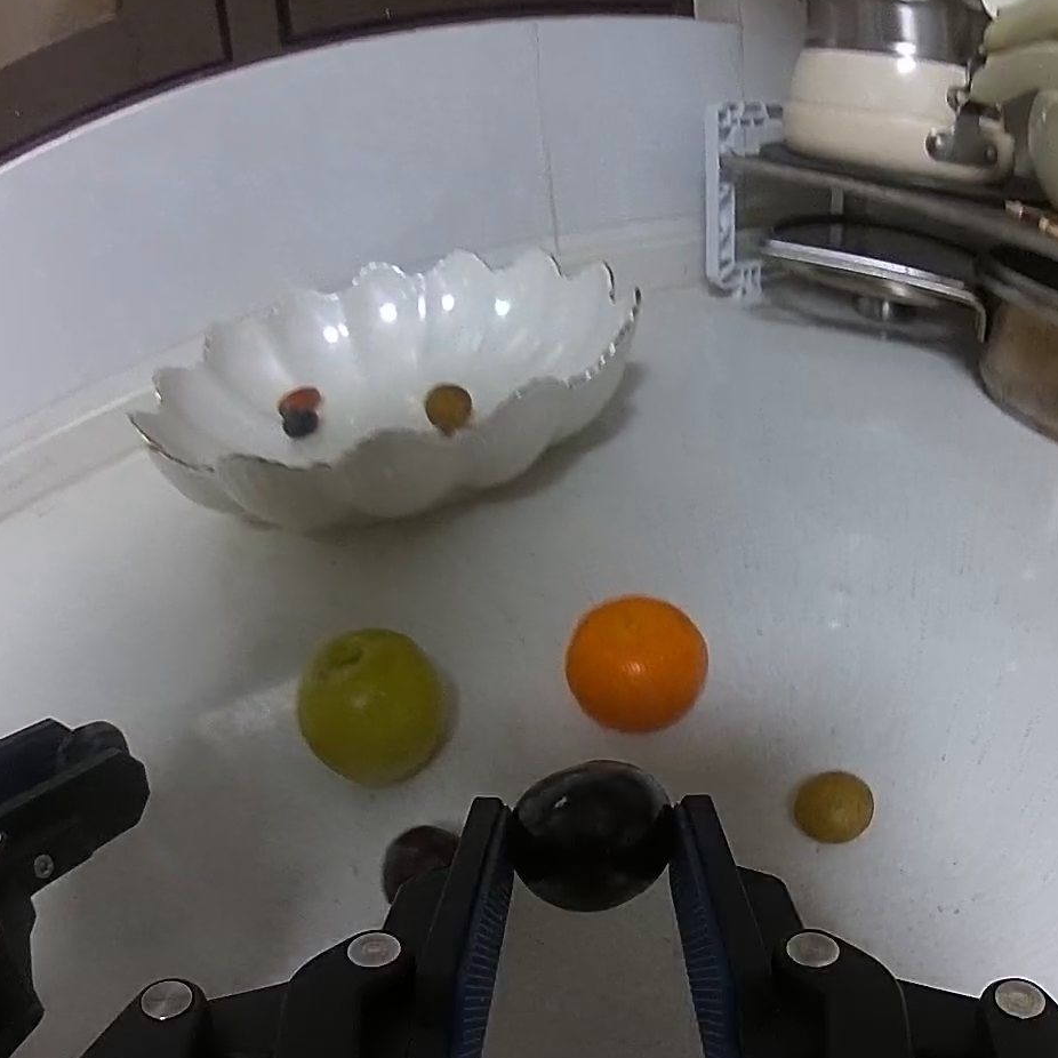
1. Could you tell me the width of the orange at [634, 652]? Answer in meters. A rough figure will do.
0.04 m
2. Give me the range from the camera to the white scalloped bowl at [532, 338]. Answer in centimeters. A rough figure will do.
42 cm
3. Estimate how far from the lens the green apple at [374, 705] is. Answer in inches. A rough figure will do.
8 in
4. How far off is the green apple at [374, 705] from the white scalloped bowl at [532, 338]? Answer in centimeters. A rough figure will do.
30 cm
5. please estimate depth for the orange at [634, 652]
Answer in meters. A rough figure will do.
0.21 m
